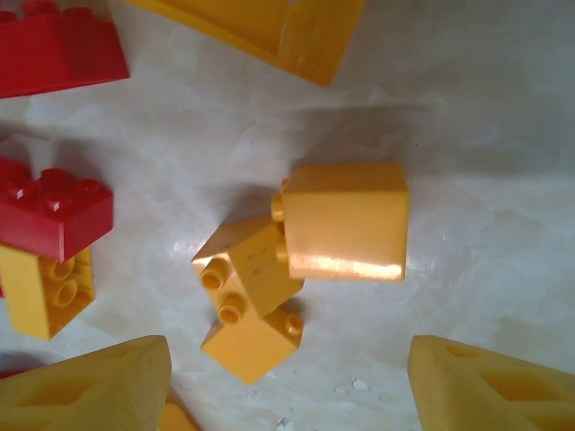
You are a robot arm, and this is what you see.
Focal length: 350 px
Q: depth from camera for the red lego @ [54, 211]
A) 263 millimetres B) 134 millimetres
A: B
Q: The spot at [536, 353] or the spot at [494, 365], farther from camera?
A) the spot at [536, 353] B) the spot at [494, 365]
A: A
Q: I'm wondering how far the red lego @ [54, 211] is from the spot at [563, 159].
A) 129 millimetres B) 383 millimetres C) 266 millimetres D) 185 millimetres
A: D
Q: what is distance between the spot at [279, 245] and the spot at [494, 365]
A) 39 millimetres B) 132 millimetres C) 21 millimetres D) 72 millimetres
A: D
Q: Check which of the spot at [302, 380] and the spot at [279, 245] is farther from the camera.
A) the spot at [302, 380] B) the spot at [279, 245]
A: A
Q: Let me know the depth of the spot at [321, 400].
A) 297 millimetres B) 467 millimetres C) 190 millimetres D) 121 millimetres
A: C
